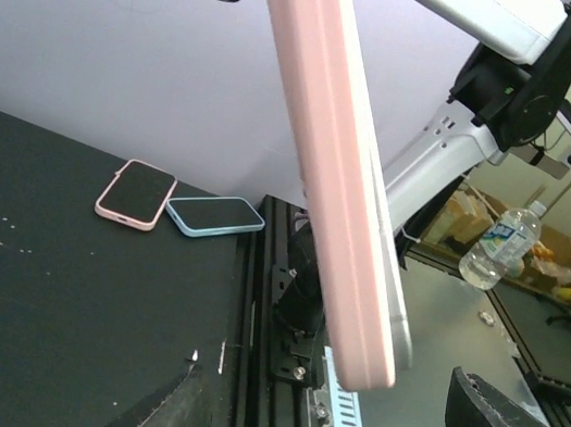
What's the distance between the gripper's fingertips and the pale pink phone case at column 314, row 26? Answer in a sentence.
The gap between the jaw tips and the pale pink phone case at column 314, row 26 is about 7.5 cm.
